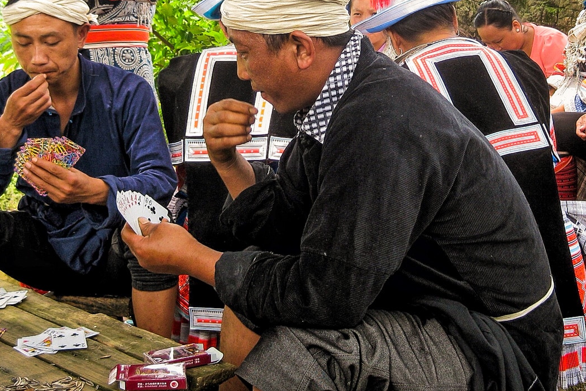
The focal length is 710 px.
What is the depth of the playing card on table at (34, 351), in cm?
206.4
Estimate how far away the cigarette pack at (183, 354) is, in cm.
202.0
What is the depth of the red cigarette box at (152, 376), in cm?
185.9
